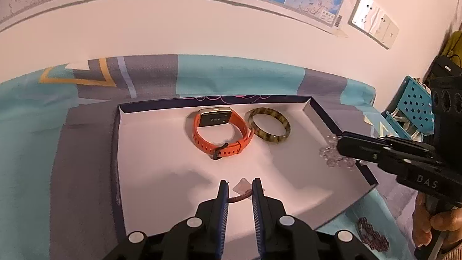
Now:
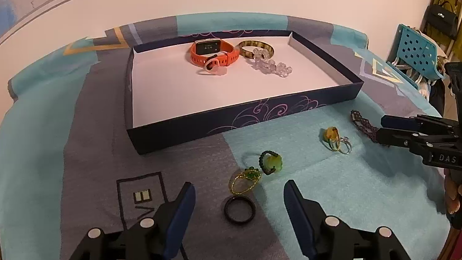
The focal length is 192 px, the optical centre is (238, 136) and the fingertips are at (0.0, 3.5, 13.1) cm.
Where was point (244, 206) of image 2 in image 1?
out of view
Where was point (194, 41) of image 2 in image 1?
[198, 107]
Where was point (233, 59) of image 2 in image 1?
[245, 146]
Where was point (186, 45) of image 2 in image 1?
[187, 109]
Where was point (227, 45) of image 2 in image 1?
[238, 119]
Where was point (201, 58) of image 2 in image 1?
[208, 145]
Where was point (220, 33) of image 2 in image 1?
[231, 97]
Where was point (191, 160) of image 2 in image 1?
out of view
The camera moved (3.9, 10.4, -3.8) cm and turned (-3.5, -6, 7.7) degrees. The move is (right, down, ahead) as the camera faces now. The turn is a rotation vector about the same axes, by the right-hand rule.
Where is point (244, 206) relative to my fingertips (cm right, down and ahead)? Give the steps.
Match in image 1: out of view, so can't triangulate
Depth ≈ 13.4 cm
Right of the camera ≈ 0.4 cm
Down from the camera ≈ 5.2 cm
From the fingertips = (right, down, depth) − fingertips = (0.4, 5.2, 13.4) − (0.0, 3.5, 13.1) = (0.4, 1.7, 0.3) cm
Between the fingers? maybe
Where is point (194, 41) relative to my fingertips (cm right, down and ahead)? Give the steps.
Match in image 1: (198, 107)
Lens distortion: too large to triangulate
Depth ≈ 27.3 cm
Right of the camera ≈ -7.0 cm
Down from the camera ≈ -15.0 cm
From the fingertips = (right, down, depth) − fingertips = (-7.0, -15.0, 27.3) − (0.0, 3.5, 13.1) = (-7.0, -18.5, 14.2) cm
Between the fingers? no
